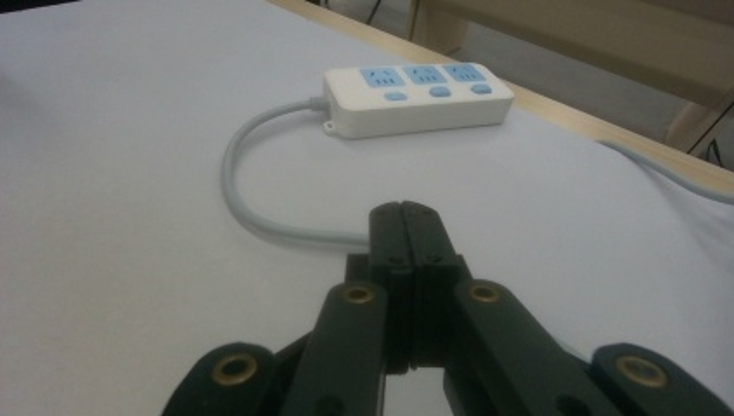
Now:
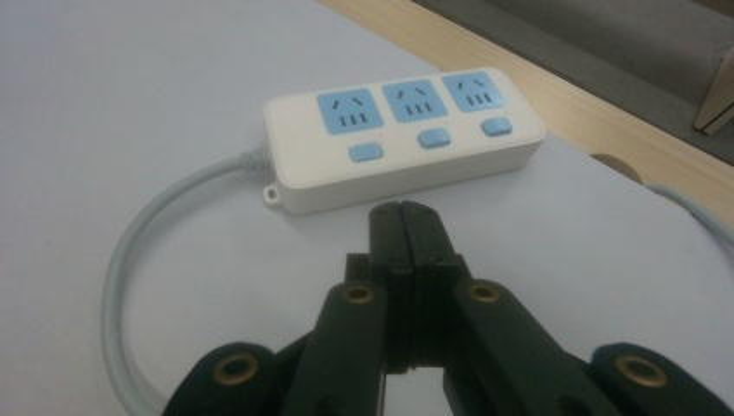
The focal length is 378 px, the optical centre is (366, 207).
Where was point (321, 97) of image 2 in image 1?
[362, 70]
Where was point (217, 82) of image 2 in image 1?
[281, 72]
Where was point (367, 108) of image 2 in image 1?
[394, 76]
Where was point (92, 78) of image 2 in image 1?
[193, 66]
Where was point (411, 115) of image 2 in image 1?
[423, 81]
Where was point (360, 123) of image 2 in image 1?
[390, 83]
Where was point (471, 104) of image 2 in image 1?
[463, 78]
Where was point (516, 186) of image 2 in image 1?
[498, 133]
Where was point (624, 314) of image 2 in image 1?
[579, 200]
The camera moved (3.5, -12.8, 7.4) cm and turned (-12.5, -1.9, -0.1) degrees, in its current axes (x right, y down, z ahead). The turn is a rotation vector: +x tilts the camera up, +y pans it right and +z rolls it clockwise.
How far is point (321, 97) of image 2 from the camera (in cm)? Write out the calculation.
In image 1: (362, 70)
Lens distortion: small
Without the rotation = (362, 70) rotated by (12.5, 1.9, 0.1) degrees = (375, -33)
Shift in y = -33 − 97 = -130 px
Pixels from centre = -33 − 207 = -240 px
Depth = (focal length × move down − pixels from centre × move ahead) ÷ shift = (378 × (-12.8) − (-240) × 7.4) ÷ (-130) = (-4838.4 − (-1776)) ÷ (-130) = -3062.4 ÷ (-130) = 23.6 cm
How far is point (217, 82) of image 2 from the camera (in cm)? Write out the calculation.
In image 1: (281, 72)
Lens distortion: small
Without the rotation = (281, 72) rotated by (12.5, 1.9, 0.1) degrees = (286, -29)
Shift in y = -29 − 82 = -111 px
Pixels from centre = -29 − 207 = -236 px
Depth = (focal length × move down − pixels from centre × move ahead) ÷ shift = (378 × (-12.8) − (-236) × 7.4) ÷ (-111) = (-4838.4 − (-1746.4)) ÷ (-111) = -3092 ÷ (-111) = 27.9 cm
